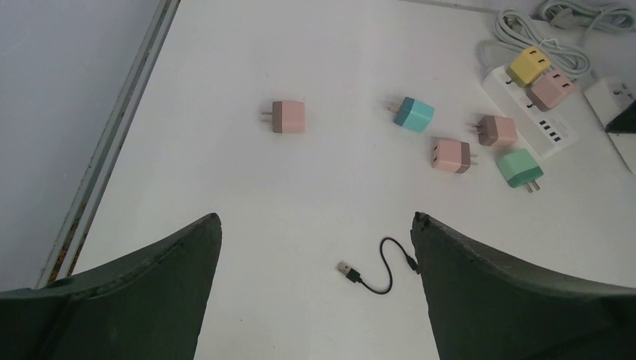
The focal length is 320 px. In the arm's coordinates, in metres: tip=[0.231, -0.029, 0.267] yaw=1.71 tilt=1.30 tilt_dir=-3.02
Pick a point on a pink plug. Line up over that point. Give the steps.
Pink plug: at (288, 110)
Spot straight below the gripper: (303, 283)
Error right in the picture ≈ -0.026 m
Error up in the picture ≈ 0.229 m
Picture right, in the arm's axes = (cos(yaw), sin(yaw)) = (cos(1.71), sin(1.71)) = (-0.139, 0.990)
Picture up, in the arm's axes = (-sin(yaw), cos(yaw)) = (-0.990, -0.139)
Move = error right × picture right + error up × picture up = -0.026 × (-0.139, 0.990) + 0.229 × (-0.990, -0.139) = (-0.223, -0.058) m
New position = tip + move = (0.231, -0.029) + (-0.223, -0.058) = (0.008, -0.087) m
Length of the move = √((-0.223)² + (-0.058)²) = 0.230 m
Lined up before moving (within 0.02 m)? 0.230 ≥ 0.02, so no
